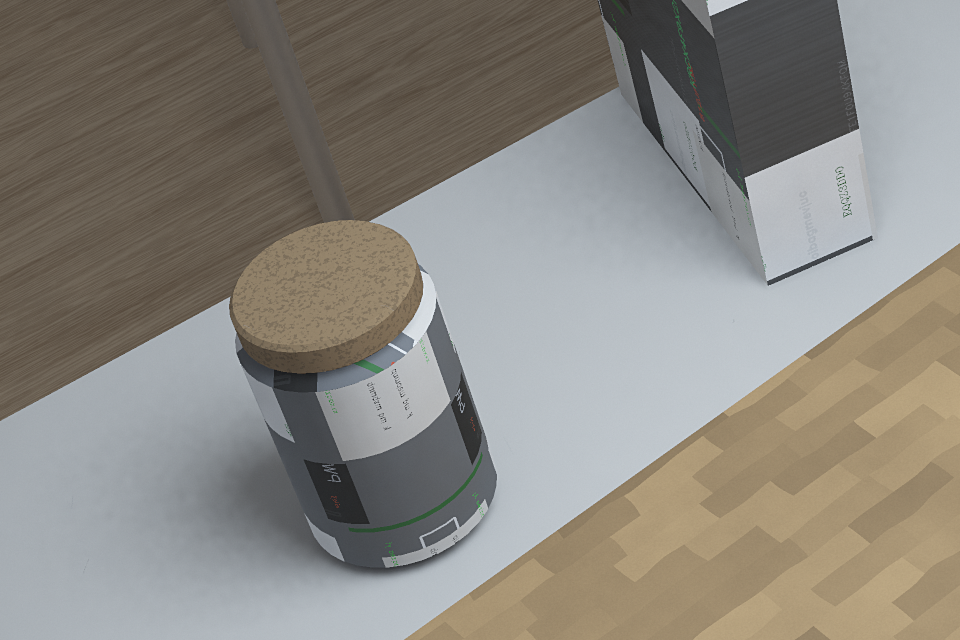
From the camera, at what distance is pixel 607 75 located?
227.6cm

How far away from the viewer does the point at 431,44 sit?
2.39m

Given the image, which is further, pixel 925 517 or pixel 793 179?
pixel 793 179

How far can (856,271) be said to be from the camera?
102.1cm

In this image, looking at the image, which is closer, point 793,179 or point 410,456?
point 410,456

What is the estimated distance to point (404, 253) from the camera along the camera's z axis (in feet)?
2.95

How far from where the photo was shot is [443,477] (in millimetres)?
929

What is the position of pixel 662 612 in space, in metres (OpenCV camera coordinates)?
(0.071, 0.113, 0.903)

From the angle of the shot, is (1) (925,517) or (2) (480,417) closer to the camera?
(1) (925,517)

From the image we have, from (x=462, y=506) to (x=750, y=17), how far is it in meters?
0.23

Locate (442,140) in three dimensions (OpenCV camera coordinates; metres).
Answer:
(-0.036, -0.174, 2.263)

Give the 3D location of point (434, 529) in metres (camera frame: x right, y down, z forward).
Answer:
(-0.018, 0.084, 0.940)

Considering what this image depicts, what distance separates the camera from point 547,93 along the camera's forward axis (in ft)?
7.47

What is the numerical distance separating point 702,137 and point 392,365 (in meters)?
0.22

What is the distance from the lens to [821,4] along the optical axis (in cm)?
94.7

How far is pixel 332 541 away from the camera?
95.2cm

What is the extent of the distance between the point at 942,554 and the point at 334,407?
0.784 feet

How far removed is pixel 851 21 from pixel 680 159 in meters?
0.13

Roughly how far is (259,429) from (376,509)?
0.13m

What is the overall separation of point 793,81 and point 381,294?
0.21 m

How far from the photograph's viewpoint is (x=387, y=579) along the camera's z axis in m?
0.95
